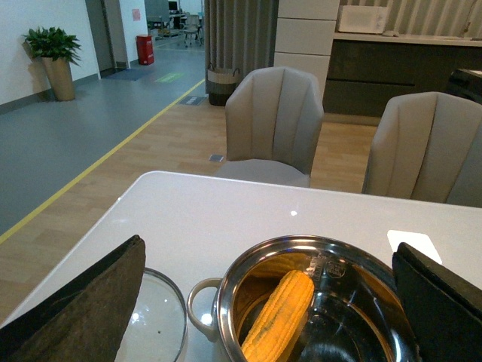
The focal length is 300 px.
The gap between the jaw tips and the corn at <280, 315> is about 30 cm.
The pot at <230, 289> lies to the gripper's left.
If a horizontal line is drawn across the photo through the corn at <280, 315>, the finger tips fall above it.
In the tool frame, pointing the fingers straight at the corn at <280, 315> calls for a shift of 4 cm right and 25 cm down.
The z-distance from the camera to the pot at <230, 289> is 35 cm.
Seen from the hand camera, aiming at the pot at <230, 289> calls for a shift down.
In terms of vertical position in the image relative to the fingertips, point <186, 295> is further down.
